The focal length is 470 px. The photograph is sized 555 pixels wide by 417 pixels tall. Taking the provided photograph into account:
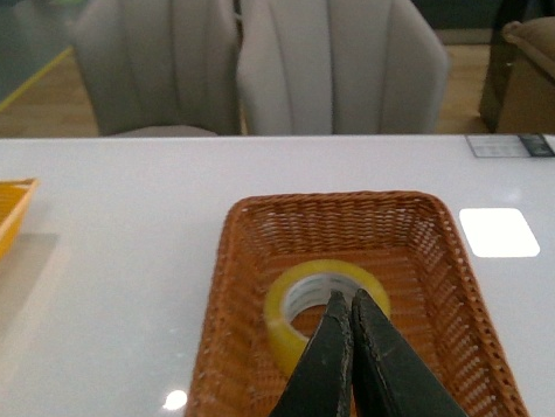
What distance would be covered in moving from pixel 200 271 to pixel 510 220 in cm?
40.6

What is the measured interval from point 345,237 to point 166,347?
0.226 meters

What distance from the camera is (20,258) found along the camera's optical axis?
585 mm

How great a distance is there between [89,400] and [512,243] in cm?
49.6

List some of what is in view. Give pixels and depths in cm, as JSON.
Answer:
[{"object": "tape", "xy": [290, 317], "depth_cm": 43.7}, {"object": "basket", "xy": [429, 265], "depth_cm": 48.5}]

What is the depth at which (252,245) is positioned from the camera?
526 mm

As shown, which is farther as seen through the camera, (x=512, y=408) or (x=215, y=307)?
(x=215, y=307)

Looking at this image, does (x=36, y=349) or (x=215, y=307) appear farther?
(x=36, y=349)

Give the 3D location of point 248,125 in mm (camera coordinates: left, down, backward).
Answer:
(62, -182, -1022)

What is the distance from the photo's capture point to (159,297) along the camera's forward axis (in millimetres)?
523

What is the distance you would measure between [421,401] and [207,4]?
1.302 m

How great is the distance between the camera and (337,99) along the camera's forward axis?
1.079 metres

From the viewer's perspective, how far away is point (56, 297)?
1.762 feet

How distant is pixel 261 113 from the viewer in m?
1.001

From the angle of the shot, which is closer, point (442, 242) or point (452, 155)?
point (442, 242)

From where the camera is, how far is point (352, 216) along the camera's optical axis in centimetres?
53.2

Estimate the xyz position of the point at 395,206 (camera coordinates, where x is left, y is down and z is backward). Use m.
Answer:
(-0.135, -0.003, -0.523)

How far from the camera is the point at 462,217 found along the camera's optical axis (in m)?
0.602
